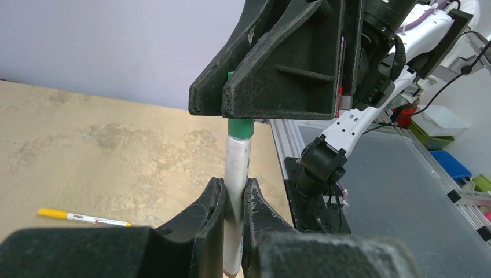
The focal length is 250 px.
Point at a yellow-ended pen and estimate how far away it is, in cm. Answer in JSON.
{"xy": [80, 216], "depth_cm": 40.5}
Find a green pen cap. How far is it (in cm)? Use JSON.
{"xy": [240, 126], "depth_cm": 11.4}
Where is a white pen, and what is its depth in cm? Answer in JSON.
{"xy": [237, 168], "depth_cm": 12.4}
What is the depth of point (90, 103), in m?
0.619
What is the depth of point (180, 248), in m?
0.043
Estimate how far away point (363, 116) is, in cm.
46.2
